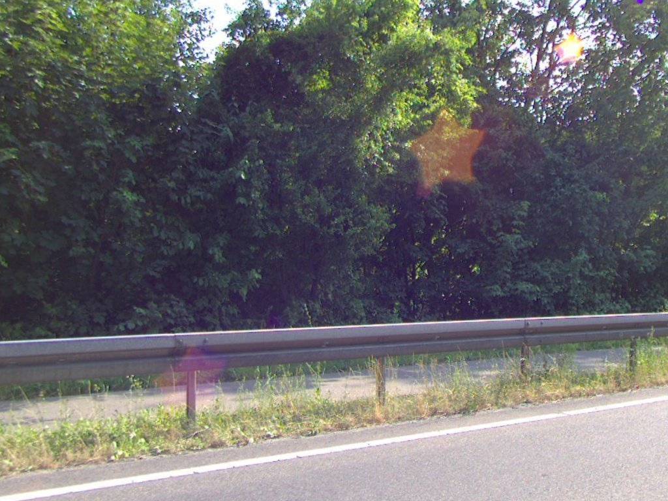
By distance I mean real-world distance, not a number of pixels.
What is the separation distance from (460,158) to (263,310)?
7.09 meters

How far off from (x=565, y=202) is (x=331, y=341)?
882 centimetres

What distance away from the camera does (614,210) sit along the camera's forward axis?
45.6ft

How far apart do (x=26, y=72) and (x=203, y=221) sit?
10.1ft

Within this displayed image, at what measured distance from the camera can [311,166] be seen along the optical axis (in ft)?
33.5

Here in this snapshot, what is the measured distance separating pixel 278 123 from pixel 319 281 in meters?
2.89

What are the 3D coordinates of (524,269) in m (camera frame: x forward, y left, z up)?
(13.33, -3.98, -0.38)

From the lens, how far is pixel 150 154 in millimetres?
8997

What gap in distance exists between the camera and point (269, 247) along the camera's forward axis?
10109 mm

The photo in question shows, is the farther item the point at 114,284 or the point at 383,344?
the point at 114,284

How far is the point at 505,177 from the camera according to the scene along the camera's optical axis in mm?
14149

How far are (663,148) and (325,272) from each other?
28.7ft

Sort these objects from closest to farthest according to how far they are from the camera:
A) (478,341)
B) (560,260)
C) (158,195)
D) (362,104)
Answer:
(478,341) → (158,195) → (362,104) → (560,260)

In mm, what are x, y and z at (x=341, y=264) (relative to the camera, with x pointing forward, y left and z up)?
(10272, -122, -216)

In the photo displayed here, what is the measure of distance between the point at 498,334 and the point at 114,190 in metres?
5.16

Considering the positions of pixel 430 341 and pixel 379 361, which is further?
pixel 379 361

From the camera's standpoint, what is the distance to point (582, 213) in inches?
516

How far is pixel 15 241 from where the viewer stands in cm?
812

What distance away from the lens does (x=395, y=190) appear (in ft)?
44.3

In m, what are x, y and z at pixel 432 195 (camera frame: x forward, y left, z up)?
(13.27, -2.05, 1.10)

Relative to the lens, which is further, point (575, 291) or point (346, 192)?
point (575, 291)

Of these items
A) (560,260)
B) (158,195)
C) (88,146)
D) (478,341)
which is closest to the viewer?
(478,341)

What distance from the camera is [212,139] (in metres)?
8.89
